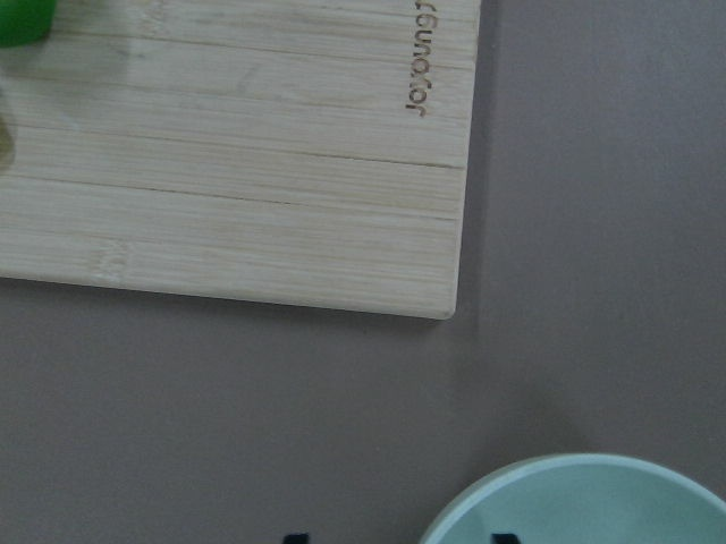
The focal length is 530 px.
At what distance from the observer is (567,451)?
8.99 inches

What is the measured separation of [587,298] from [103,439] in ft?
0.726

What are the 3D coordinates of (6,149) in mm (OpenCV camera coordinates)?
(-154, -54, 226)

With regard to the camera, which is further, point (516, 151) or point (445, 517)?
point (516, 151)

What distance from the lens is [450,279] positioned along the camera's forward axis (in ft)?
0.725

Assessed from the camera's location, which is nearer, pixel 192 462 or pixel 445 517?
pixel 445 517

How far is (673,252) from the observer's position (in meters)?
0.239

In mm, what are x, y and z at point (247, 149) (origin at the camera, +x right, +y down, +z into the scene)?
(-50, -54, 227)

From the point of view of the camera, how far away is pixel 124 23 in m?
0.233

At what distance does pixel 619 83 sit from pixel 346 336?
17.5 centimetres

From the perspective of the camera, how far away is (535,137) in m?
0.245

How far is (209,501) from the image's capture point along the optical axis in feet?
0.740

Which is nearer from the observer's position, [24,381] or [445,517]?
[445,517]

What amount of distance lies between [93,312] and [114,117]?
0.283 ft

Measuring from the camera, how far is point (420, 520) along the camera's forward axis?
8.84 inches

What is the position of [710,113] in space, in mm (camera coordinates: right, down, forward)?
(163, -76, 247)

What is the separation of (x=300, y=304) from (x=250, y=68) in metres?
0.106

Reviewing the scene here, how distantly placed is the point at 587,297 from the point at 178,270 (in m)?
0.178

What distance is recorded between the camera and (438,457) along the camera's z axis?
0.228m

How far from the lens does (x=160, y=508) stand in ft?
0.739

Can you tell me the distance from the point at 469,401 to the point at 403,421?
30mm
